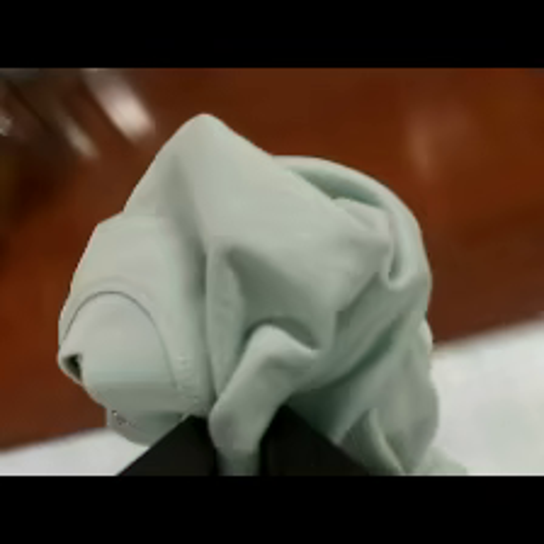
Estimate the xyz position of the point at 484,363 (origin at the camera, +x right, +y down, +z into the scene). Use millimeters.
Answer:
(235, 58, 529)

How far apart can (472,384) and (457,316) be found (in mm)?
76

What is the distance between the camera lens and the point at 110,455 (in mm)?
621

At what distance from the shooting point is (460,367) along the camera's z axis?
534 millimetres

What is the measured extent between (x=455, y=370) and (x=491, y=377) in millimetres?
32

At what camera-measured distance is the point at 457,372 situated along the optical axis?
0.533m

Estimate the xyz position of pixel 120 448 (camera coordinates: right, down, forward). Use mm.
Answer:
(-130, 163, 622)

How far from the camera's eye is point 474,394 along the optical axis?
51.7cm

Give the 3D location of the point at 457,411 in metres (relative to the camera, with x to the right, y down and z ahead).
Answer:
(0.204, 0.101, 0.514)

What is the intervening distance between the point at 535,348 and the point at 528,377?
3.0 centimetres

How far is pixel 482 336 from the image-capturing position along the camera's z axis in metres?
0.543

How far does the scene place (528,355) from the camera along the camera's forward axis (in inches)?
20.42

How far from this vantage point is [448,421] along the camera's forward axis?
1.682 ft

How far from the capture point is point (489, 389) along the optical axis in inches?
20.28

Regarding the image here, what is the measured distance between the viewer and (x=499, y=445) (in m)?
0.490
